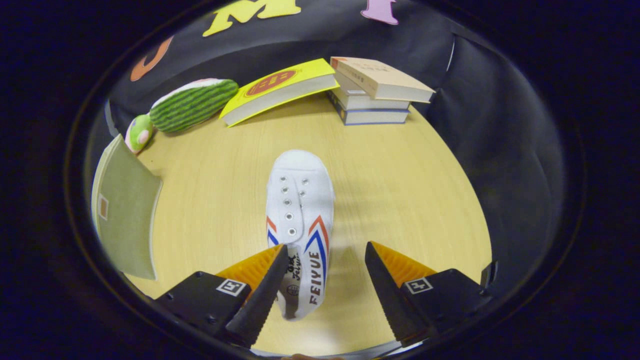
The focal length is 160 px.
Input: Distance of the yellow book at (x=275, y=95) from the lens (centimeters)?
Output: 26.6 centimeters
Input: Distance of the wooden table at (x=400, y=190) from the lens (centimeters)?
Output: 24.6 centimeters
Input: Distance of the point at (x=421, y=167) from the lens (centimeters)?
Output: 27.4 centimeters
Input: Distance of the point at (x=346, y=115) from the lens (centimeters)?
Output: 29.8 centimeters
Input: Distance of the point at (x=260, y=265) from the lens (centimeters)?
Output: 10.1 centimeters
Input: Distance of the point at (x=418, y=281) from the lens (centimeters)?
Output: 6.4 centimeters
